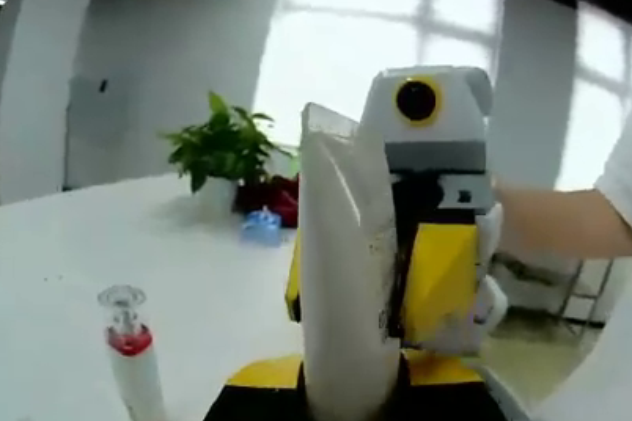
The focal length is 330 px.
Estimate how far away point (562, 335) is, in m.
2.011
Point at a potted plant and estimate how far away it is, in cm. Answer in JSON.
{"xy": [224, 154], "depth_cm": 90.6}
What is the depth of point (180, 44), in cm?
225.9
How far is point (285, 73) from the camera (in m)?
2.255
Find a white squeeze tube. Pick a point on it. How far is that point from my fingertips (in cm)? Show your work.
Where the fingertips would meet: at (335, 341), depth ~ 12.4 cm
White squeeze tube: at (346, 198), depth ~ 7.6 cm
Forward = object depth - fingertip depth = 7.6 - 12.4 = -4.8 cm
Right of the fingertips ~ 0.4 cm
Down from the fingertips ~ -5.4 cm
Straight-line distance = sqrt(forward**2 + right**2 + down**2) = sqrt((-4.8)**2 + 0.4**2 + (-5.4)**2) = 7.2 cm
